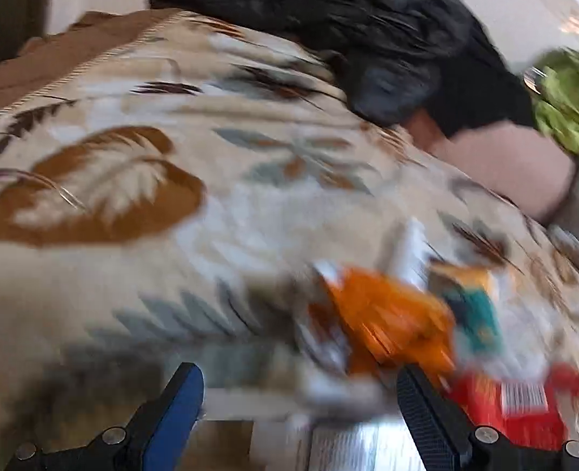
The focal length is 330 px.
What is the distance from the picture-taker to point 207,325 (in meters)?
0.162

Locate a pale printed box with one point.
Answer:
[356, 461]

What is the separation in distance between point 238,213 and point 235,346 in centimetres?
9.7

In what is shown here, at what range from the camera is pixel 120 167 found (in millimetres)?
201

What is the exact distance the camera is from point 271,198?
250 millimetres

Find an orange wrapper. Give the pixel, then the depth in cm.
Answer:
(388, 320), 13.0 cm

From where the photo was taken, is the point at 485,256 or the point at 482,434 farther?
the point at 485,256

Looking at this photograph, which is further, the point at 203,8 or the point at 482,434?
the point at 203,8

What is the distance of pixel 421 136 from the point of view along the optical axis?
55.4cm

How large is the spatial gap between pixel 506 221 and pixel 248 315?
1.634ft

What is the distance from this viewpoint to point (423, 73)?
462 millimetres

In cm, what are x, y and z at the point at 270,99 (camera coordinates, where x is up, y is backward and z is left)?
(15.7, -36.3, 2.3)

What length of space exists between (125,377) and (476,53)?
726mm

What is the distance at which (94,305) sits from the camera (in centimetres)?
14.1

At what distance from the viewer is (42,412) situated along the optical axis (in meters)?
0.095

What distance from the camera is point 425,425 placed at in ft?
0.251

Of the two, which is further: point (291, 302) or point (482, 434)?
point (291, 302)

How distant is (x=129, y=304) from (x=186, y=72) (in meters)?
0.291

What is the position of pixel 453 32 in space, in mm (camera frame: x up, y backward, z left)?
(354, -437, -266)
